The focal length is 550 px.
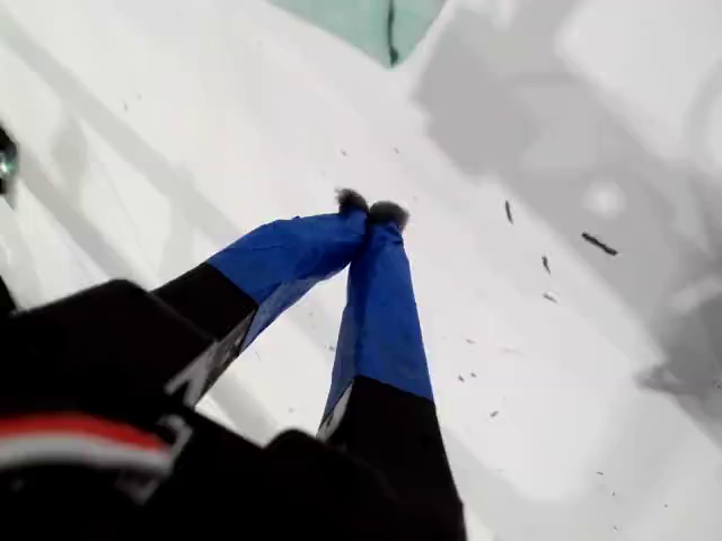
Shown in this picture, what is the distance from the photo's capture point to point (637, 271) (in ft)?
0.81

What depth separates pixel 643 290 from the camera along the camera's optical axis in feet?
0.81

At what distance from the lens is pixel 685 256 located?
233 millimetres

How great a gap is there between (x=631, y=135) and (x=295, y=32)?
189 mm

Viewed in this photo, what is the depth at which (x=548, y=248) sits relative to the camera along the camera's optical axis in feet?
0.88

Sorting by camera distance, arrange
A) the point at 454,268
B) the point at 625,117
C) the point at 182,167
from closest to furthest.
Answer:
1. the point at 625,117
2. the point at 454,268
3. the point at 182,167

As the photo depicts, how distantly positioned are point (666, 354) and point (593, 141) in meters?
0.10

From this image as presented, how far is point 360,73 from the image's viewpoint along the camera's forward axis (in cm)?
29.7

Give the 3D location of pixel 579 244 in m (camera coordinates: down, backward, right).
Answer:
(-0.012, -0.257, 0.103)

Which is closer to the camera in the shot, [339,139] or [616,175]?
[616,175]

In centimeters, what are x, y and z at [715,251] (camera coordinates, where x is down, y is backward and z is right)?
(-0.8, -22.5, 14.4)

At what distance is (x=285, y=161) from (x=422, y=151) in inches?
4.11

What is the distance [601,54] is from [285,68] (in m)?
0.18

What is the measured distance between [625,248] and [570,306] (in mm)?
41

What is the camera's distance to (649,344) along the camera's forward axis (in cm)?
25.6

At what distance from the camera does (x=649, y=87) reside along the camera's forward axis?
0.22 m

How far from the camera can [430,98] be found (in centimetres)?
27.8

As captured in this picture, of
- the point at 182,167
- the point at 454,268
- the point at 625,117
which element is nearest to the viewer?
the point at 625,117

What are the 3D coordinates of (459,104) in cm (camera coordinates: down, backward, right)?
(-8.1, -26.9, 4.9)

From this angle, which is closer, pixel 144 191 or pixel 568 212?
pixel 568 212

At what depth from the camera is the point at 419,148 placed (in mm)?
291

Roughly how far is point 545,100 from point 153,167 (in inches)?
13.11
